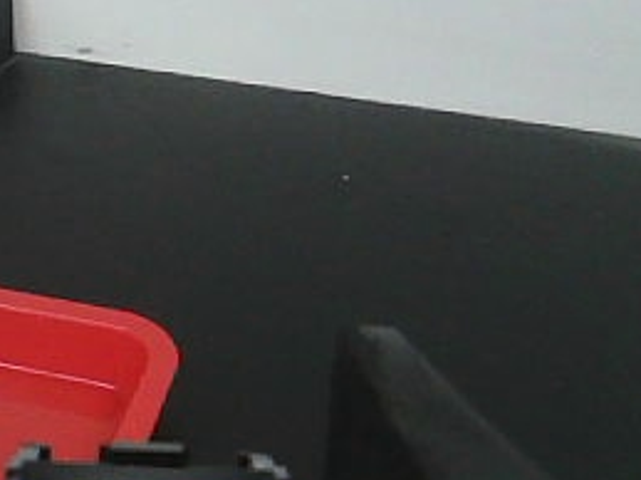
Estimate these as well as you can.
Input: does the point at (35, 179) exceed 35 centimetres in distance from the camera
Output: Yep.
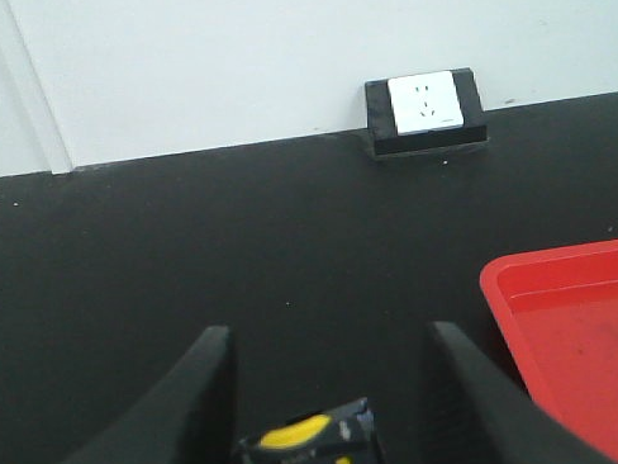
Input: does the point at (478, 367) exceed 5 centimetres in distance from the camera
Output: Yep.
